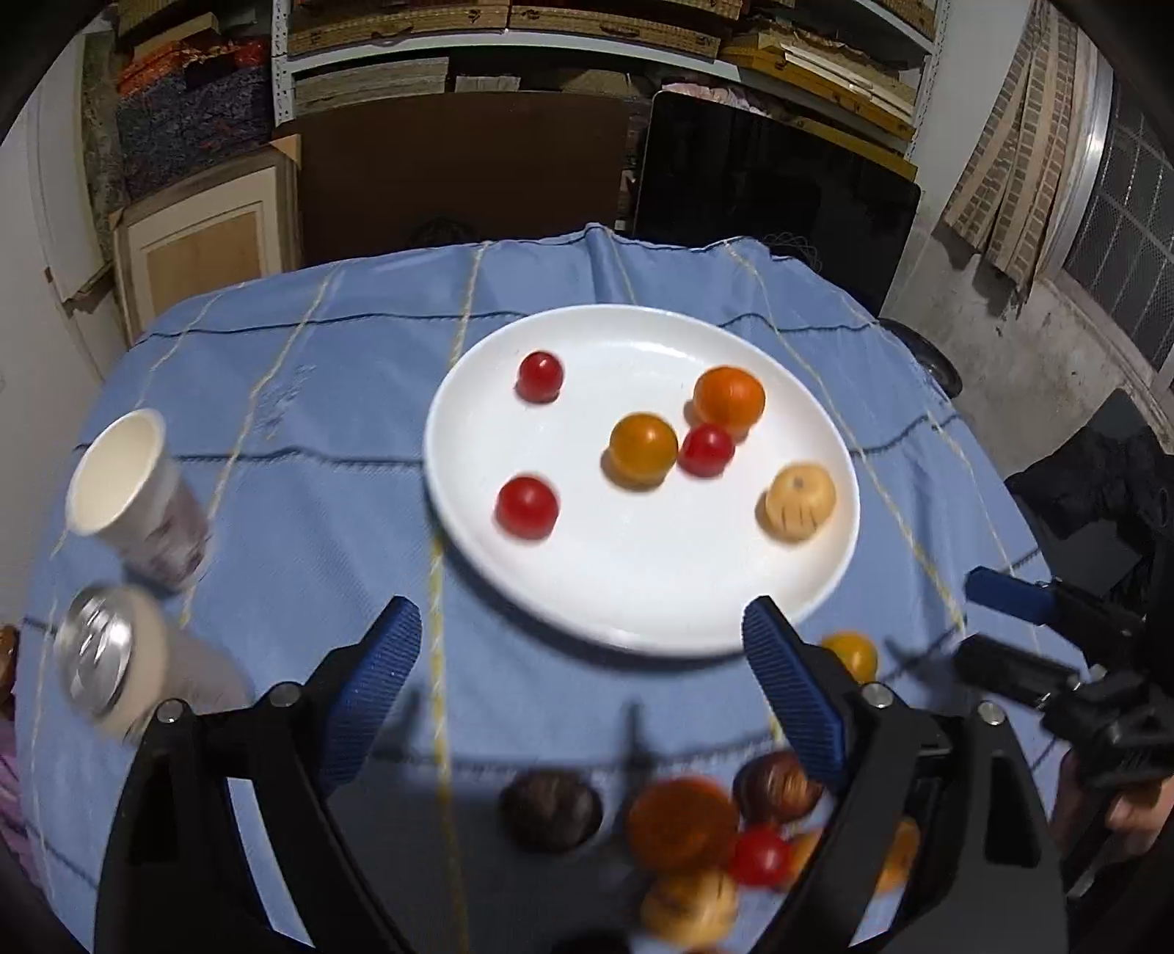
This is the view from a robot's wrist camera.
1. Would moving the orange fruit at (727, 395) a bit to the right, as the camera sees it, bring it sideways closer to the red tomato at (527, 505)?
no
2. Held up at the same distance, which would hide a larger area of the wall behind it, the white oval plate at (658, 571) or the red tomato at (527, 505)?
the white oval plate
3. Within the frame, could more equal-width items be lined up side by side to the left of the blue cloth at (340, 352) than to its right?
no
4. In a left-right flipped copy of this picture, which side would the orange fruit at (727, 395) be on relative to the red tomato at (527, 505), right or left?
left
